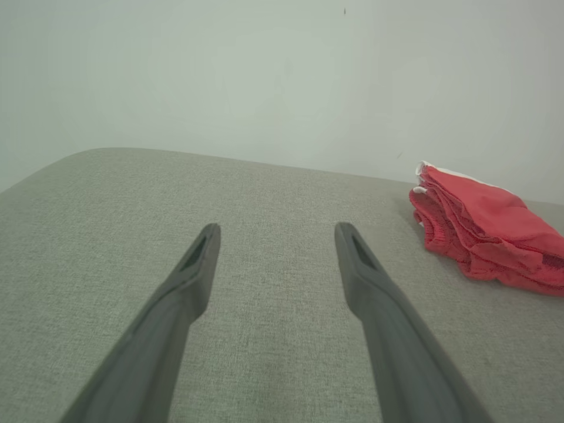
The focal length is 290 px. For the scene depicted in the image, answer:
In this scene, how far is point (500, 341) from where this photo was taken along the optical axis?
0.219 meters

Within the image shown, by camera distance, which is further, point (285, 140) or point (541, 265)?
point (285, 140)

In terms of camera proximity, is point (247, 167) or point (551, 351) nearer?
point (551, 351)

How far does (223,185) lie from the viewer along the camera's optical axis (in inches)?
14.43

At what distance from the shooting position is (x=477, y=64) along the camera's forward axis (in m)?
0.557

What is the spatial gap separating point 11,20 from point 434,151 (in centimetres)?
89.8

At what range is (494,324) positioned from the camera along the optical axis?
0.232 meters

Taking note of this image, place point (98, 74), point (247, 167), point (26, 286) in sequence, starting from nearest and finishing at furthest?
point (26, 286) → point (247, 167) → point (98, 74)

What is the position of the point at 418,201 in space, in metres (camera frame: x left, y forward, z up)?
(-0.158, 0.333, 0.012)

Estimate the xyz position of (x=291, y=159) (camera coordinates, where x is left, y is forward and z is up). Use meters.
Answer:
(-0.022, 0.647, 0.118)

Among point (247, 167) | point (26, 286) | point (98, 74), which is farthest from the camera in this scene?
point (98, 74)

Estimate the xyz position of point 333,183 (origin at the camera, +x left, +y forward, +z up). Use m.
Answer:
(-0.076, 0.425, 0.042)

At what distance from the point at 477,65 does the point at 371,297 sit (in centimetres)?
67.7

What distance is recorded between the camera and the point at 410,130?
61.7 centimetres

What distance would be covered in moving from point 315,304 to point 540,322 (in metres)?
0.202

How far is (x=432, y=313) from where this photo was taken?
0.232 metres

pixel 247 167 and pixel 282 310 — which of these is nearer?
pixel 282 310

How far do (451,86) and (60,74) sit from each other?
31.13 inches

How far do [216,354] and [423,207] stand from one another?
26.8 centimetres

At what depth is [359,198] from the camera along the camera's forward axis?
0.387 metres

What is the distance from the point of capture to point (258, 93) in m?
0.579

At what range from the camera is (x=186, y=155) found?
1.536 ft

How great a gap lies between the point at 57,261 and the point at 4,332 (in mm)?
67
